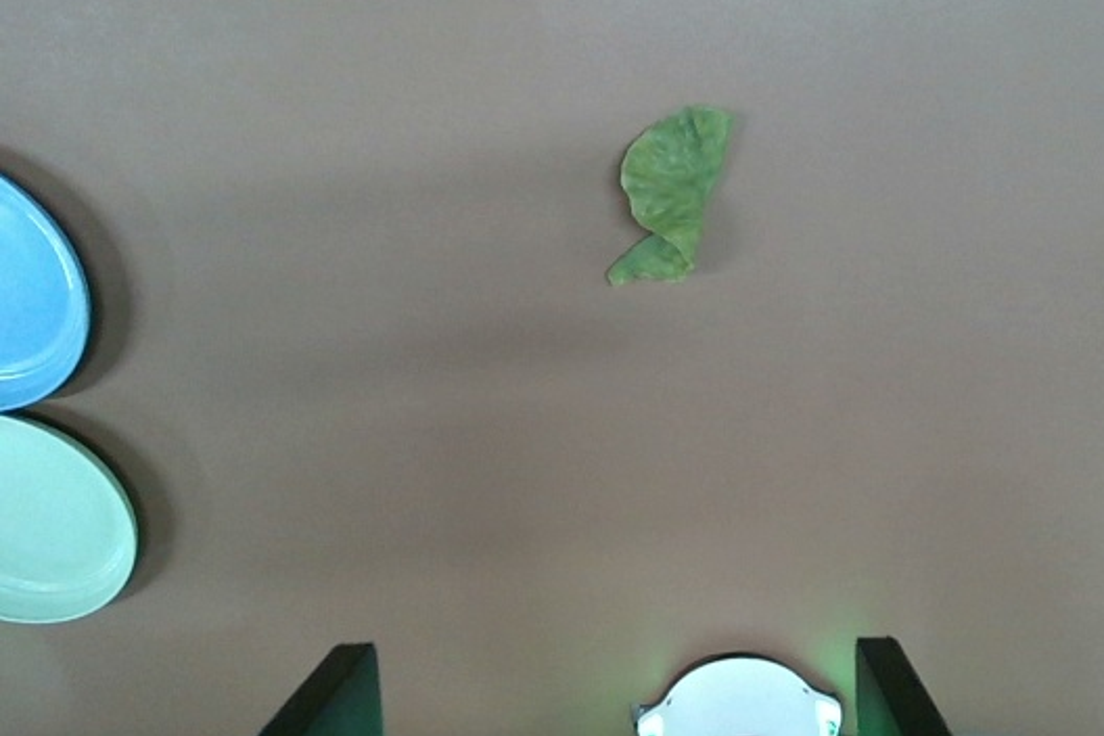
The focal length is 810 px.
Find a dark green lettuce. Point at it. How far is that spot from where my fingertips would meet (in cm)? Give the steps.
Where the fingertips would meet: pixel (620, 651), depth ≈ 16.4 cm
Dark green lettuce: pixel (670, 193), depth ≈ 56.2 cm
Forward = object depth - fingertip depth = 56.2 - 16.4 = 39.8 cm
Right of the fingertips ≈ 0.8 cm
Down from the fingertips ≈ -17.3 cm
Straight-line distance = √(forward² + right² + down²) = √(39.8² + 0.8² + (-17.3)²) = 43.4 cm
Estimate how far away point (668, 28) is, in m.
0.530
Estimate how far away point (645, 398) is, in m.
0.634
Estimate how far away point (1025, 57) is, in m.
0.540
